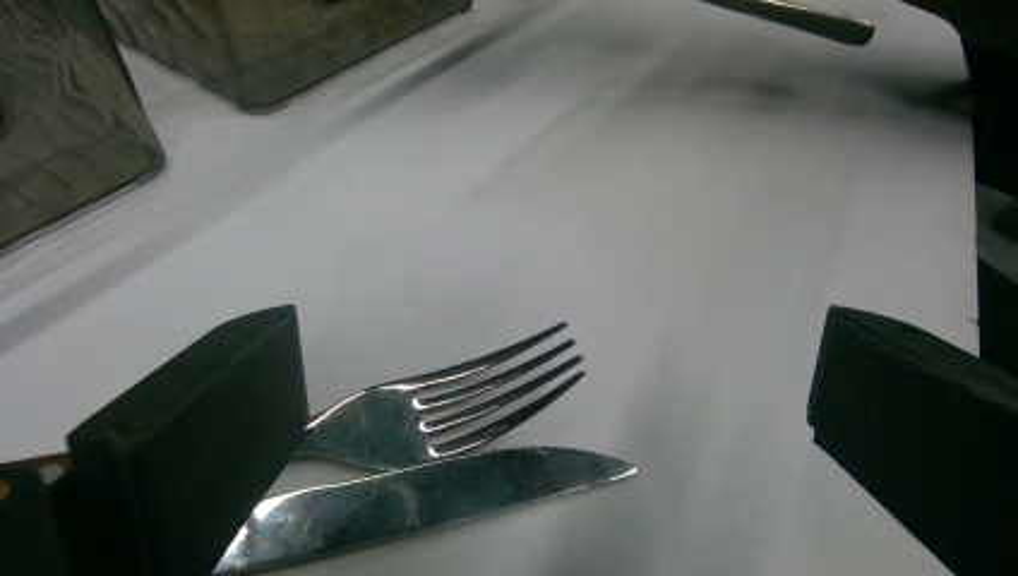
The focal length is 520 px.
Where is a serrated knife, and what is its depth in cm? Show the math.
Location: (334, 519)
Edges: (413, 468), (427, 531)
Size in the image = sqrt((427 - 413)^2 + (531 - 468)^2) = 65 px
Physical size: about 1.4 cm
Depth = focal length * physical size / size in the image = 520 * 1.4 / 65 = 11.2 cm
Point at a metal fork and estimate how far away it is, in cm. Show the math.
Location: (382, 430)
Edges: (304, 457), (575, 366)
Size in the image = sqrt((575 - 304)^2 + (457 - 366)^2) = 286 px
Physical size: about 7.5 cm
Depth = focal length * physical size / size in the image = 520 * 7.5 / 286 = 13.6 cm
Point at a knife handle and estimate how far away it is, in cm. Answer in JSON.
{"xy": [843, 30], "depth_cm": 23.5}
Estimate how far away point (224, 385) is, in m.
0.064
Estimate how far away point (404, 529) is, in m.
0.115
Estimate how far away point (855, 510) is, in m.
0.136
